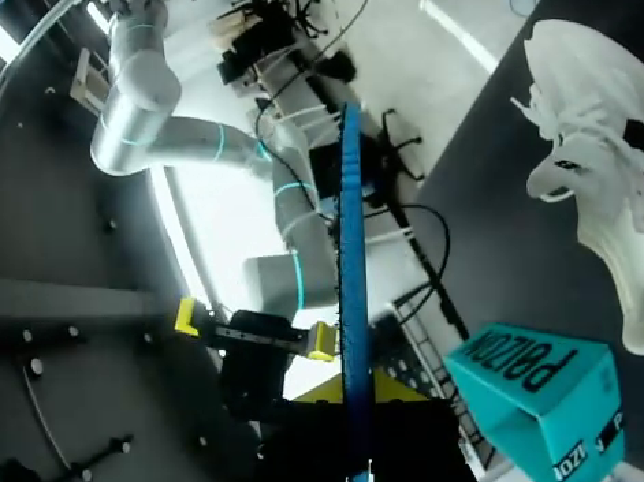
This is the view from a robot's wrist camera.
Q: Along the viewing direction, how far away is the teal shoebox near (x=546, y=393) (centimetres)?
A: 25.6 cm or so.
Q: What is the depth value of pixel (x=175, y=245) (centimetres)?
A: Close to 299.7 cm.
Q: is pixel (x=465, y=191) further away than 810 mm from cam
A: no
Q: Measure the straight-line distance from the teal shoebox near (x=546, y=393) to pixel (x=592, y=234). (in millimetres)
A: Roughly 262 mm in a straight line.
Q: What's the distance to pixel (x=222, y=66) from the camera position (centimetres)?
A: It's about 359.5 cm away.
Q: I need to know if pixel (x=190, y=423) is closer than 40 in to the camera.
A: no
